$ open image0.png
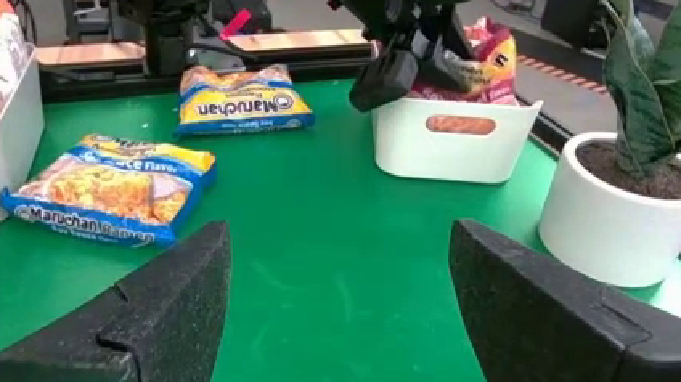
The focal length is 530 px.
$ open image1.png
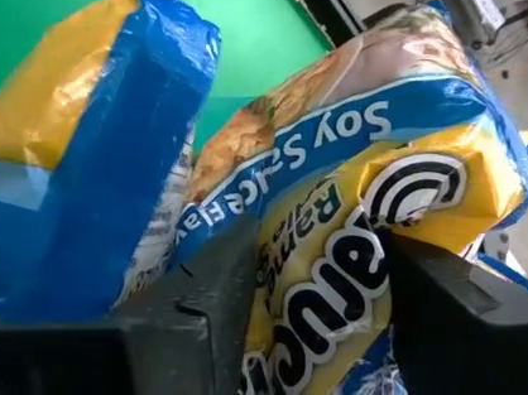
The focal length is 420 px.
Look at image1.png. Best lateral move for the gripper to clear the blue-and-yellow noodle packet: left.
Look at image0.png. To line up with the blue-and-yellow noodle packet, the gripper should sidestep left.
